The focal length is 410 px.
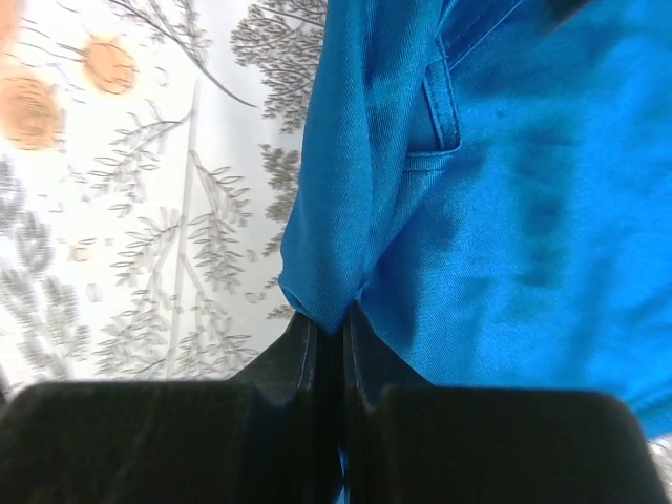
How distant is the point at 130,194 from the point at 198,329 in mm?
59

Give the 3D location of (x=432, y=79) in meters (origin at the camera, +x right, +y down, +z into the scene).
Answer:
(0.030, -0.056, 0.130)

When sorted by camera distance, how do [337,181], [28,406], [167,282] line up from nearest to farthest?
[28,406]
[337,181]
[167,282]

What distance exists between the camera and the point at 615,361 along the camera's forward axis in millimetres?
150

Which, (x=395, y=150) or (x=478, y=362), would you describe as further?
(x=478, y=362)

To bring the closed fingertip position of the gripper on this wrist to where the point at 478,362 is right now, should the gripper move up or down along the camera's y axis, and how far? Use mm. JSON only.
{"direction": "down", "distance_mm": 21}

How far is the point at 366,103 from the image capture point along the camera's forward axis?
0.12 m

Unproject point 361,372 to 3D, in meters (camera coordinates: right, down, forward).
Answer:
(0.005, 0.023, 0.083)

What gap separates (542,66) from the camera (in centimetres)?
12.8

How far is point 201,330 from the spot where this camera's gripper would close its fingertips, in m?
0.06

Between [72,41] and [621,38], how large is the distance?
0.18 metres

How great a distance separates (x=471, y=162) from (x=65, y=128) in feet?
0.49

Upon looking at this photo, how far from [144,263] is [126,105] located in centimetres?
6.0

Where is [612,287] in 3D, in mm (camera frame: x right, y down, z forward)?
(97, 11, 144)

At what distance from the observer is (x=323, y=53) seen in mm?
123

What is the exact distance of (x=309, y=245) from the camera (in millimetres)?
121

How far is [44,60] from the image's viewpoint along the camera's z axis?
5.91 inches

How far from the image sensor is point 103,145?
155mm

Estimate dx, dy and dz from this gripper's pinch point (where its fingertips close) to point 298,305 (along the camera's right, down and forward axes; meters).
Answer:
(-0.010, -0.004, -0.023)

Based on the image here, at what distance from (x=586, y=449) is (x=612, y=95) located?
0.445 feet

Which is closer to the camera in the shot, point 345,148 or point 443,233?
point 345,148

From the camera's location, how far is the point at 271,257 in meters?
0.16

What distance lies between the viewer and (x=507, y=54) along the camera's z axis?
0.13 meters

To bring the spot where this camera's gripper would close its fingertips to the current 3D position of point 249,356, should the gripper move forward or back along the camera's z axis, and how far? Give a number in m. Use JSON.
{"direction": "forward", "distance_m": 0.020}

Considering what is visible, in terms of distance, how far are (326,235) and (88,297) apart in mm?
117

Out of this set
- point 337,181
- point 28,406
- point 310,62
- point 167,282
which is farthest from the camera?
point 167,282

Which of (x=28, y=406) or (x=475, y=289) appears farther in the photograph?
(x=475, y=289)
